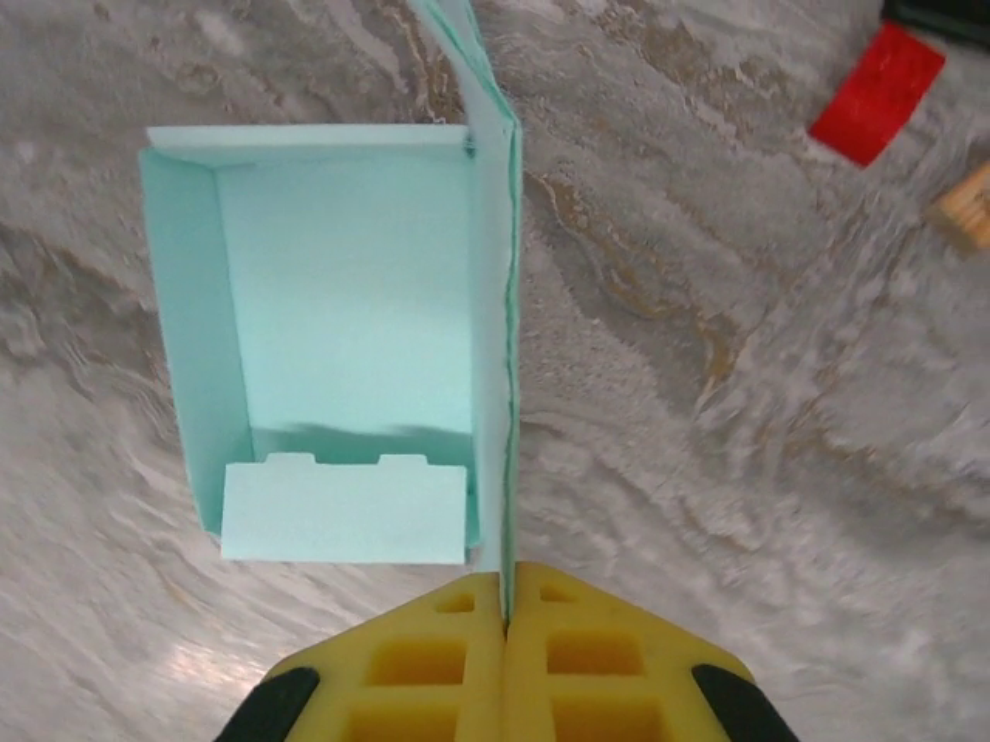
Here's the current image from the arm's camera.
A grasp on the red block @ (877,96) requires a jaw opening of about 0.032 m.
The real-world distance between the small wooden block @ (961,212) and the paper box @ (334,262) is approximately 0.274 m.
